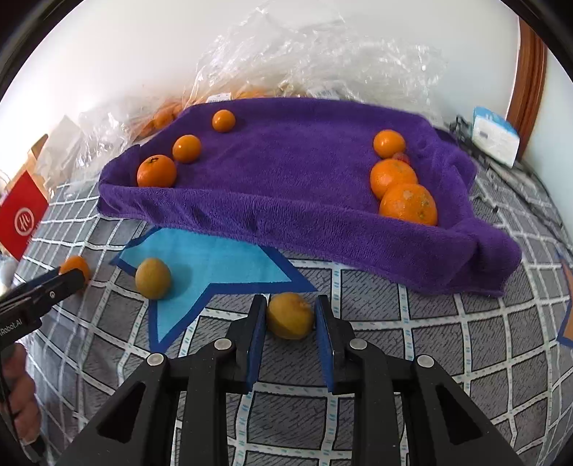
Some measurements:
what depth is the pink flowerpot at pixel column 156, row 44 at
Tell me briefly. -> There isn't a pink flowerpot in this view.
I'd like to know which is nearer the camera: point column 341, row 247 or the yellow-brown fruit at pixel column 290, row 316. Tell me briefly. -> The yellow-brown fruit at pixel column 290, row 316 is the nearer one.
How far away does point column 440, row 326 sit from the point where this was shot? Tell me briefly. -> About 10.3 cm from the camera.
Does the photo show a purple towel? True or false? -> true
